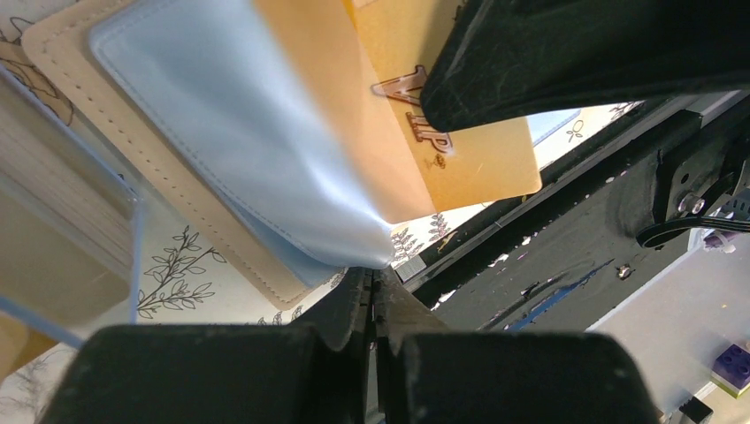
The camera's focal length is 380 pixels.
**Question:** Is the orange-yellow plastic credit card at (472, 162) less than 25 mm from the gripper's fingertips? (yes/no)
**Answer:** no

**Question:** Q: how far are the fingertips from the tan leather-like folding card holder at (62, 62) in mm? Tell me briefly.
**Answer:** That's about 108 mm.

